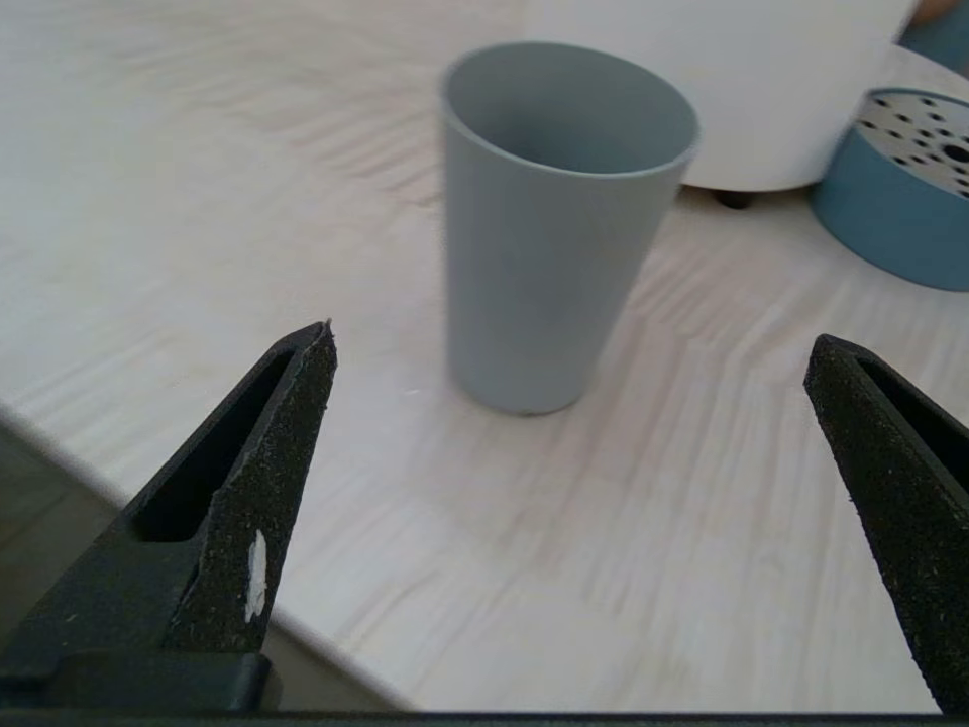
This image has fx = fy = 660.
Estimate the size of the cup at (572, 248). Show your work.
Actual size ≈ 12.7 cm
Opposite edges: (569, 45), (576, 401)
Size in pixels = √((576 − 569)² + (401 − 45)²) = 356 px
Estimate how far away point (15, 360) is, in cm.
24.8
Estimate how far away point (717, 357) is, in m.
0.292
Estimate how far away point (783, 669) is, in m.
0.204
